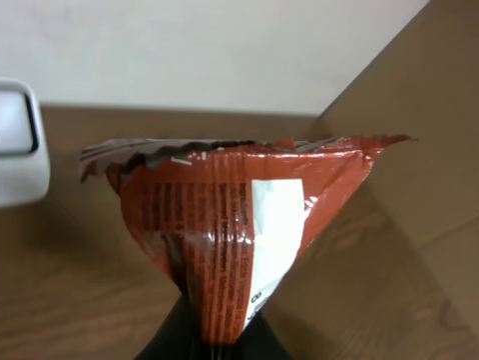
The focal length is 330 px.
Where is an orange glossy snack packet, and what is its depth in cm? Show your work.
Position in the image: (231, 203)
Edge pixels: (244, 141), (246, 325)
Size in pixels = sqrt((246 - 244)^2 + (325 - 141)^2) = 184 px
True size: about 3.9 cm
Distance from the camera = focal length * true size / size in pixels = 330 * 3.9 / 184 = 7.0 cm
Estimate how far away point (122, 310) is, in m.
0.366
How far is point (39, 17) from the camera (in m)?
0.369
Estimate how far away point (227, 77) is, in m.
0.605
